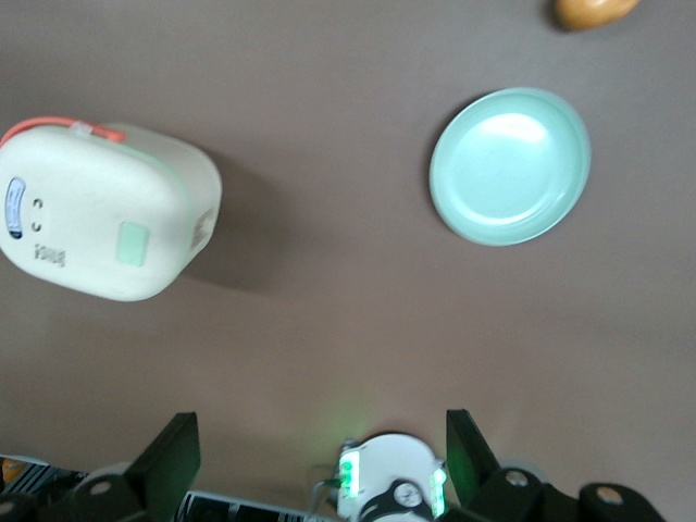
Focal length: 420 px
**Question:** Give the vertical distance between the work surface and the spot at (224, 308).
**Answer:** approx. 0.0 inches

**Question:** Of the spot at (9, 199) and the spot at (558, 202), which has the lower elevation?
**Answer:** the spot at (558, 202)

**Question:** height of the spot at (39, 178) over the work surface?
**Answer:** approx. 7.2 inches

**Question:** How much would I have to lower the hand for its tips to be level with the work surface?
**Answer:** approx. 17.6 inches

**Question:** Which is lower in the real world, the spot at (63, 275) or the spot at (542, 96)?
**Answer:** the spot at (542, 96)

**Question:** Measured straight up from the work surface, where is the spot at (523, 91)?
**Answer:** approx. 0.7 inches

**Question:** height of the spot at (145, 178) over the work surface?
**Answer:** approx. 6.9 inches

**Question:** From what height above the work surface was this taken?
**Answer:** approx. 22.5 inches

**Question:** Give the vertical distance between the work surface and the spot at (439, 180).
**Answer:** approx. 0.7 inches

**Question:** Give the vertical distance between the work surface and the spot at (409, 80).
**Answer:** approx. 0.0 inches

